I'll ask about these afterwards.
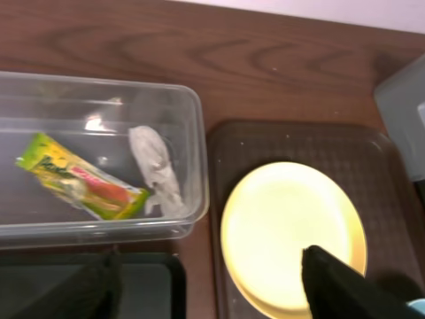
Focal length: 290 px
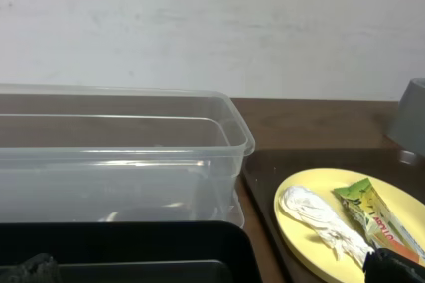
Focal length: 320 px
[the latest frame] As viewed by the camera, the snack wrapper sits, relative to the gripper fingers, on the right.
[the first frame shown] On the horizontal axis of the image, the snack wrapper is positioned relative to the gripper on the left.
